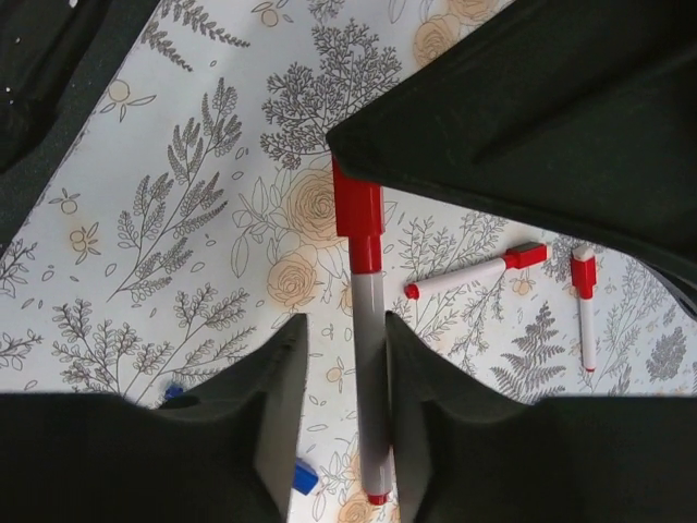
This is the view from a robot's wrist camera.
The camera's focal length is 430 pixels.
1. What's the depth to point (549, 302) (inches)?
12.4 inches.
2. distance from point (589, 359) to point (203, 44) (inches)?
13.7 inches.
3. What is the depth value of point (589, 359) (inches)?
13.5 inches.
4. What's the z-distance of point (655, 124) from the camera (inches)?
3.3 inches.
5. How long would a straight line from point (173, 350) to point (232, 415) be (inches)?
6.6 inches.
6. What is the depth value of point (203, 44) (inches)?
7.2 inches.
